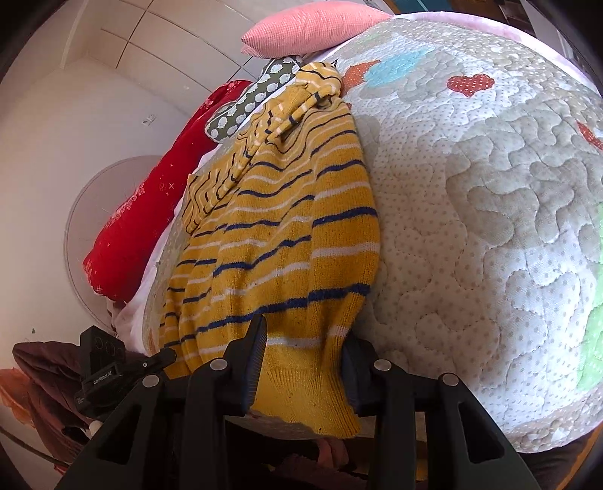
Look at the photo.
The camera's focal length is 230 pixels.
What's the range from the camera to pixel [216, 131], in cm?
67.5cm
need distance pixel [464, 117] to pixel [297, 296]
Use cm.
16.1cm
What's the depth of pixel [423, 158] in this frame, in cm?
11.6cm
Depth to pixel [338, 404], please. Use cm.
9.5cm
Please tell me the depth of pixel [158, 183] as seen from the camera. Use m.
0.755m
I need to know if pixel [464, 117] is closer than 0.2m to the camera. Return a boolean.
true
